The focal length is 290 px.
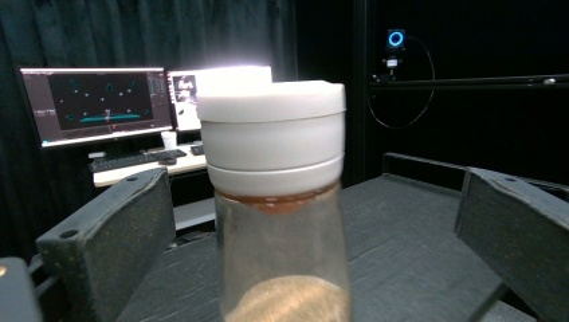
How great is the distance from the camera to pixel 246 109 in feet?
0.29

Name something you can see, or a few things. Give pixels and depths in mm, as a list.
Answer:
- jar (278, 201): 99 mm

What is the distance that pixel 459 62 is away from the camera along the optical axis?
1.11 m

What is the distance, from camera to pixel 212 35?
2.08 metres

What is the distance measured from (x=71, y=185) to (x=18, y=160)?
287 millimetres

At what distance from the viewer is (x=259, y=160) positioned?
93 millimetres

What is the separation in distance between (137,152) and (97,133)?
0.25 meters

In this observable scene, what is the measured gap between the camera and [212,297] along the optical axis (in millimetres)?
205

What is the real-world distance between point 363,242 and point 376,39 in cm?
130.2

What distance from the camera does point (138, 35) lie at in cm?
187.3

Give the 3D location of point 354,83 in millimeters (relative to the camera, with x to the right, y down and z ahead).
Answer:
(346, -368, 1391)

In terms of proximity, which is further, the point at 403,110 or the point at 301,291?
the point at 403,110

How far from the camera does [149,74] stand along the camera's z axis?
1772 mm

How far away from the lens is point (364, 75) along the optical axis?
133.6 cm

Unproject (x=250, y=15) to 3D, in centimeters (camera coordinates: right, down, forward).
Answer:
(-24.5, -109.6, 218.2)

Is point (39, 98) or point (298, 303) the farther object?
point (39, 98)

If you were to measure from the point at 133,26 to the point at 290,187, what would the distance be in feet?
7.16

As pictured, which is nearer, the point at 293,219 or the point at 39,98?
the point at 293,219
